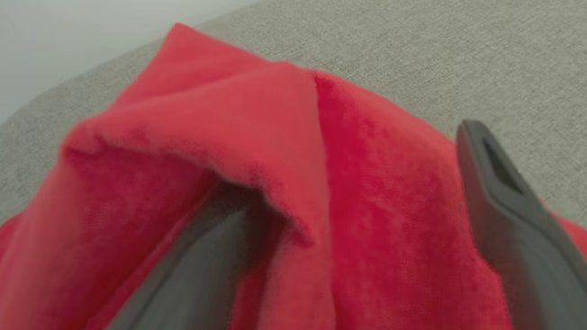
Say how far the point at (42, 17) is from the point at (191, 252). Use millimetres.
309 mm
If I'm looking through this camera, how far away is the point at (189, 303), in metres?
0.075 m
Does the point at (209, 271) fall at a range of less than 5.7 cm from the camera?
No
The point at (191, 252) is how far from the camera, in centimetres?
8.1 cm
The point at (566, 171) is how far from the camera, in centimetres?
19.3 cm
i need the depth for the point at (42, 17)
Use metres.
0.319 m
